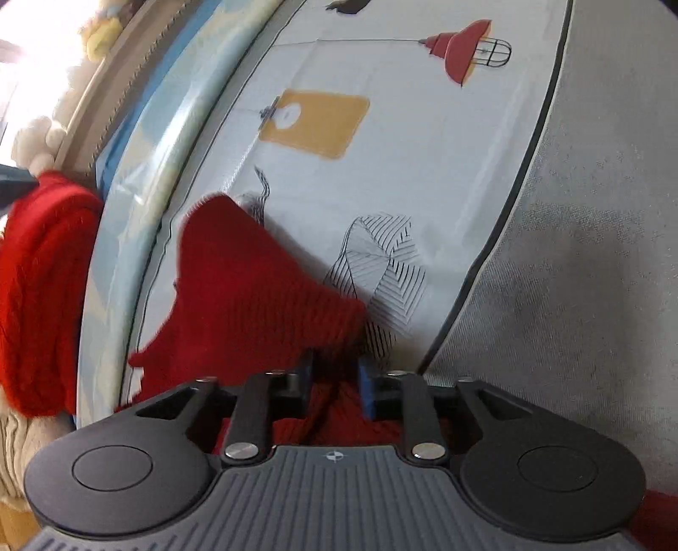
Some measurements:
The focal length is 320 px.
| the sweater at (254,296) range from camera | 18 cm |
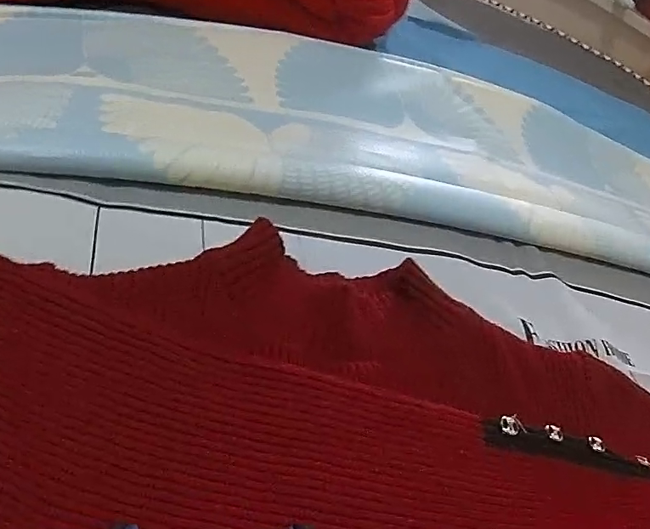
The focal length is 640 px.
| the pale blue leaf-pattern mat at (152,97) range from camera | 49 cm |
